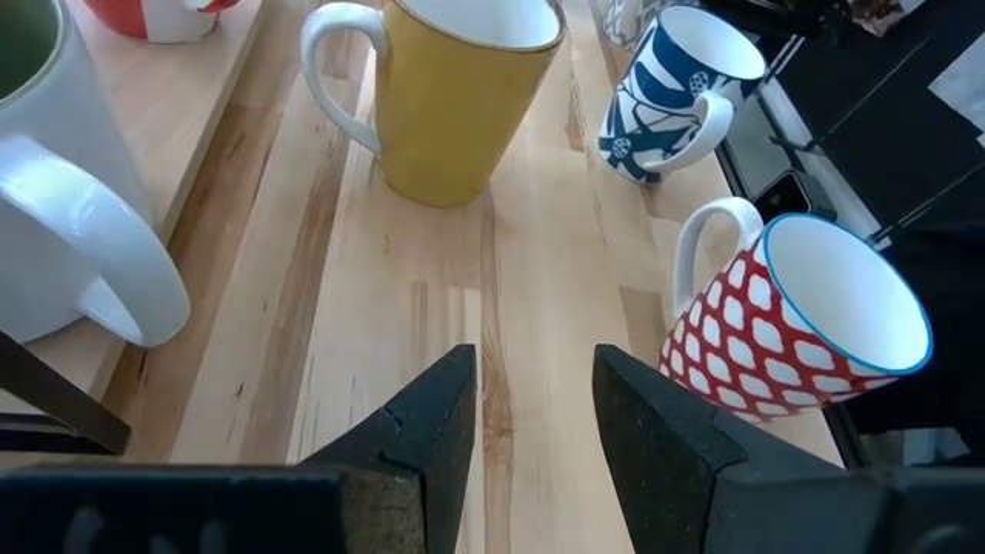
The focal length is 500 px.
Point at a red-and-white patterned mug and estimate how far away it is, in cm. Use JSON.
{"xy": [802, 331], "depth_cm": 20.2}
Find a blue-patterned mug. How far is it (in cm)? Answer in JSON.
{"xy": [696, 71], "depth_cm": 30.9}
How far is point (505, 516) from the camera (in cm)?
22.4
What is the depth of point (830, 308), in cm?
24.9
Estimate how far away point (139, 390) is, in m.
0.208
